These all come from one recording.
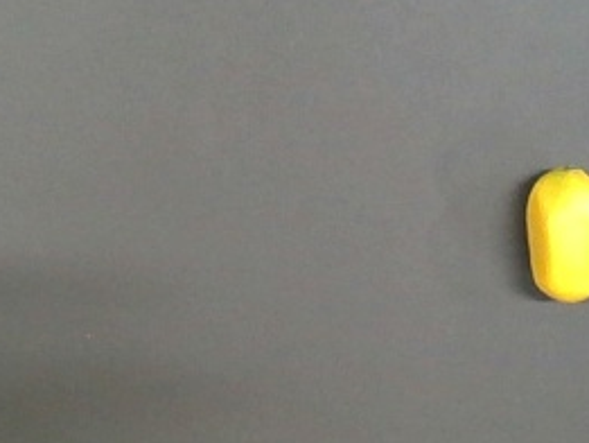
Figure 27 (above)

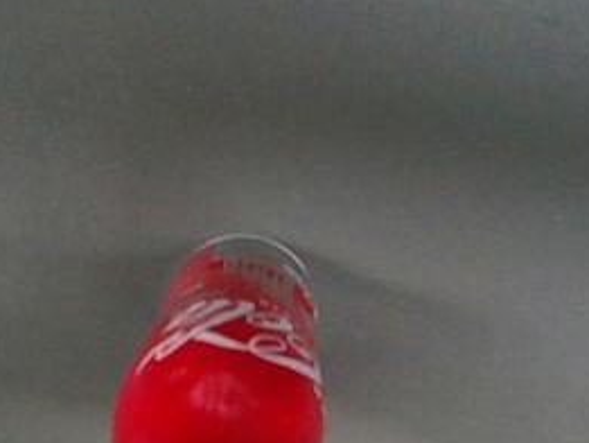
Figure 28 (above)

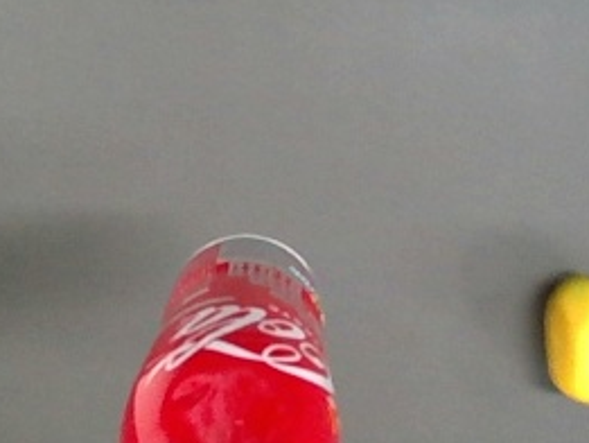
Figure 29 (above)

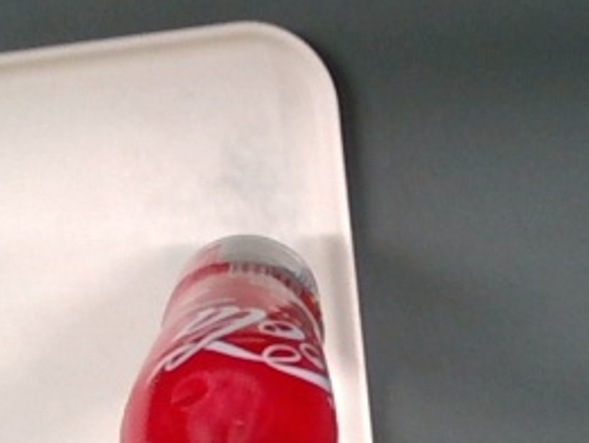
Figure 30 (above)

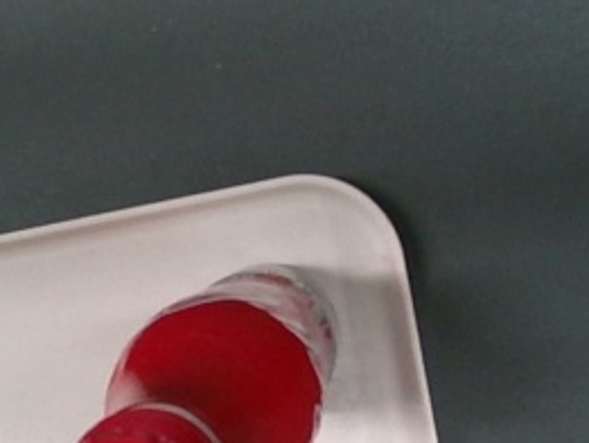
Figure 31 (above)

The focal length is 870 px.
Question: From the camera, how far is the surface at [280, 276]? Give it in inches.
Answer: around 11.9 inches

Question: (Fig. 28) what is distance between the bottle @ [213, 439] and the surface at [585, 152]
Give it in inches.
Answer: around 7.1 inches

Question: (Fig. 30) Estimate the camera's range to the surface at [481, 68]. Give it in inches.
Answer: around 13.5 inches

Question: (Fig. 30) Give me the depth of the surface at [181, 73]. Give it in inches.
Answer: around 13.5 inches

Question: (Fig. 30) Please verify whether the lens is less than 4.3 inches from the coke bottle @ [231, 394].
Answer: no

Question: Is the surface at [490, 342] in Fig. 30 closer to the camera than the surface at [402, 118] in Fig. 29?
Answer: yes

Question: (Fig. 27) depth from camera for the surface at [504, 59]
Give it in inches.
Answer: around 21.1 inches

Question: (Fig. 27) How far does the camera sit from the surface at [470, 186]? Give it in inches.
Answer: around 21.8 inches

